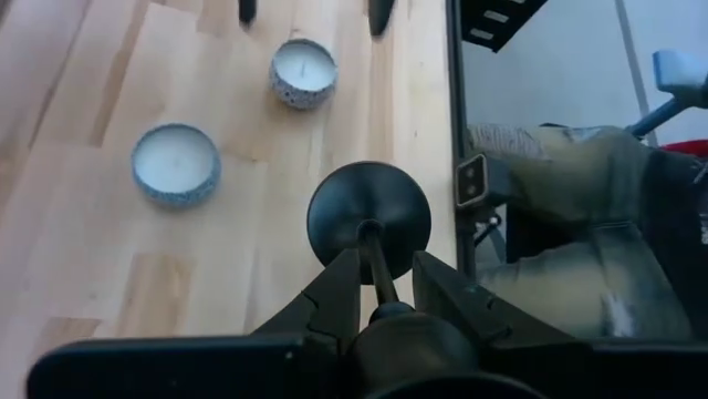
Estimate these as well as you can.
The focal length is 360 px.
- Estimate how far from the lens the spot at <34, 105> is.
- It's roughly 10.9 inches from the lens.
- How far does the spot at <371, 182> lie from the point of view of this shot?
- Estimated at 7.5 inches.
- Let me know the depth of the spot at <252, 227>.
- Estimated at 11.8 inches.
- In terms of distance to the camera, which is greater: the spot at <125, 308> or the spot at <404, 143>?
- The farther one is the spot at <404, 143>.
